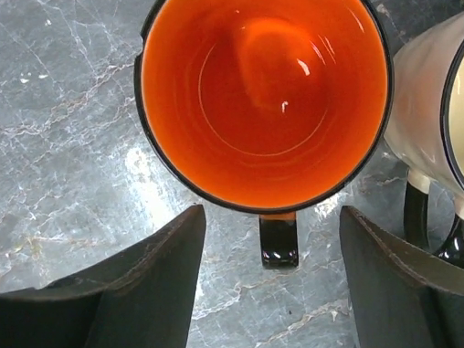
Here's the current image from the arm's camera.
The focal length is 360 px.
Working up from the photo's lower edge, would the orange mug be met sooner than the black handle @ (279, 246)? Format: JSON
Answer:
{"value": "no"}
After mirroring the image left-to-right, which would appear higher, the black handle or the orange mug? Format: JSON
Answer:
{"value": "the orange mug"}
